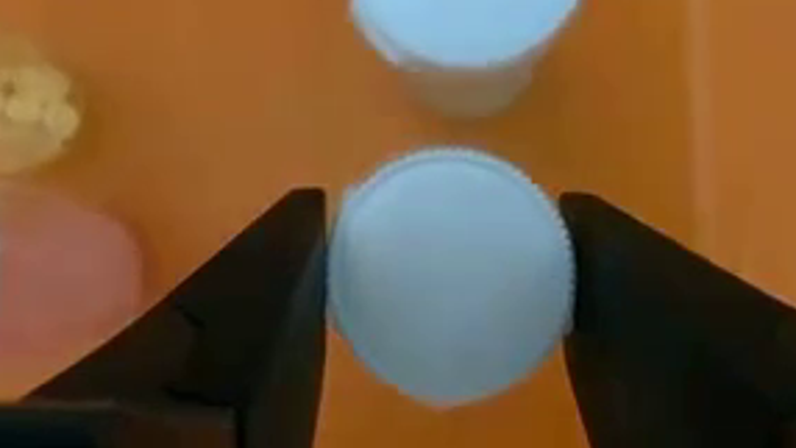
Query: 5 centimetres of clearance, enough for the white-capped medicine bottle @ (452, 288)? Reply YES or NO.
Result: YES
Query: Estimate depth: the white-capped medicine bottle @ (452, 288). Give it in centimetres.
Result: The white-capped medicine bottle @ (452, 288) sits about 9.3 centimetres away.
